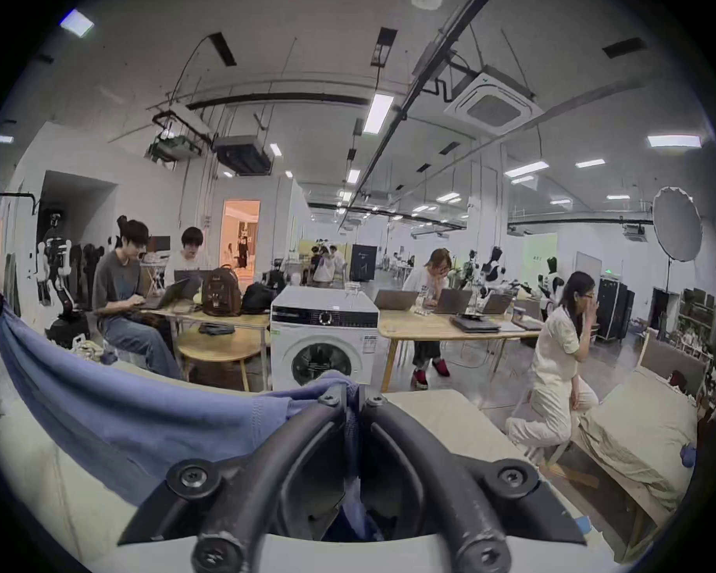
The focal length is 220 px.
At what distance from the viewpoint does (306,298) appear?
4.173 ft

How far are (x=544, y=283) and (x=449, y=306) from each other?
2.709m

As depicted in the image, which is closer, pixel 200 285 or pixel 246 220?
pixel 200 285

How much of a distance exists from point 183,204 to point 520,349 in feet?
25.651

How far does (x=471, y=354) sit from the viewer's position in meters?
2.571

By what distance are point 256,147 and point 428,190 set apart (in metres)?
6.387

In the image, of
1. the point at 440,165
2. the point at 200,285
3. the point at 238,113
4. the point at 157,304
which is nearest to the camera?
the point at 157,304

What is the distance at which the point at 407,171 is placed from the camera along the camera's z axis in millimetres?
7836

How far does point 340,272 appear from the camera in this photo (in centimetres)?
607.4

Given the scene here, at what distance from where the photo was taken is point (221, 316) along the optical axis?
1074 mm

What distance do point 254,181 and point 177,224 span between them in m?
2.347

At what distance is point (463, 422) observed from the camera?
2.209 feet

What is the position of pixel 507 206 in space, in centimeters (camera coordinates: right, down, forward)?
(471.3, -251.6, 569.5)

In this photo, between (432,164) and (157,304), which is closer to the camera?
(157,304)

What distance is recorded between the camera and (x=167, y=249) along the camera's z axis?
3871 mm

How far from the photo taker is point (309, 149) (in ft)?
20.735

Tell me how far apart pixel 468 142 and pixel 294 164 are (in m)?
5.880

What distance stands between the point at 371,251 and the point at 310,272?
9.230 feet

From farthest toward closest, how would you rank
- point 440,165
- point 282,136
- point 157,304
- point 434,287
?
point 440,165, point 282,136, point 434,287, point 157,304

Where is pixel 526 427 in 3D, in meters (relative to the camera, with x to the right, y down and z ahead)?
(1.038, 0.848, 0.917)

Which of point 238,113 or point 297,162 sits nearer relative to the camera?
point 238,113

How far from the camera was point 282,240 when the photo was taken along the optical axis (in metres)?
5.611

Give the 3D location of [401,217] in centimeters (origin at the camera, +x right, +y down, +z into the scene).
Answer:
(155.6, -248.4, 766.0)
